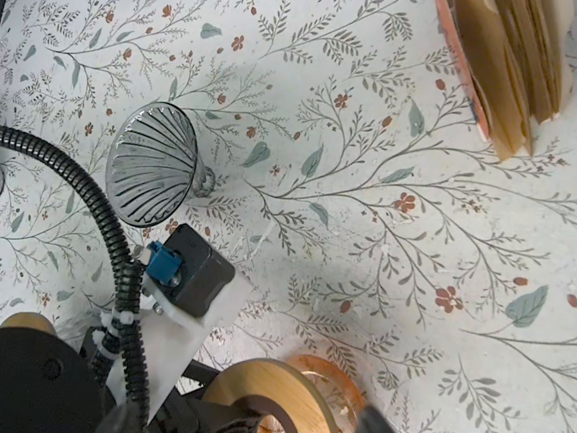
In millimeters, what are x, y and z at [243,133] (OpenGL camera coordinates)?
(-50, 82, -457)

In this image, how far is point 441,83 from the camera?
0.38 meters

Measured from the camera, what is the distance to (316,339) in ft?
1.30

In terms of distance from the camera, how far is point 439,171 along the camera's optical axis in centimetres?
37.1

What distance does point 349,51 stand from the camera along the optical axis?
0.42m

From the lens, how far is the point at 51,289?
54.9 centimetres

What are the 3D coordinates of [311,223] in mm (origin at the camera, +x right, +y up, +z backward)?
(18, -5, -412)

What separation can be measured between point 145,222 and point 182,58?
215 millimetres

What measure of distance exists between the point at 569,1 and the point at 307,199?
23.3cm

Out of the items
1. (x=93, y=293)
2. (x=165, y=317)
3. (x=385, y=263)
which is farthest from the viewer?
(x=93, y=293)

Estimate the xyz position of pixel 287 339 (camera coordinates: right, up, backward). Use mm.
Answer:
(-4, -100, -407)

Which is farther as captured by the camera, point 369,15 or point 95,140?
point 95,140

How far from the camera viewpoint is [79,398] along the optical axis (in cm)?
14.8

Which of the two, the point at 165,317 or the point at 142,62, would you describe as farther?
the point at 142,62

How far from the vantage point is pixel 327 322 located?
0.39m

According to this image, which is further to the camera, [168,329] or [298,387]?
[298,387]

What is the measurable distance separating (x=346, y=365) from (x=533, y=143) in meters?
0.21

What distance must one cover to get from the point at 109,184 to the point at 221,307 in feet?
0.79

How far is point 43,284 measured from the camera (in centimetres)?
55.9

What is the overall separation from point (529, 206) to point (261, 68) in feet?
0.89

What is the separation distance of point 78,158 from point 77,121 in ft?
0.17

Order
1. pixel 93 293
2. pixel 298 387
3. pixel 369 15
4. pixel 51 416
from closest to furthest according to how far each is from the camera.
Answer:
pixel 51 416, pixel 298 387, pixel 369 15, pixel 93 293

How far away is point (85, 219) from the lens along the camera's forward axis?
1.773ft
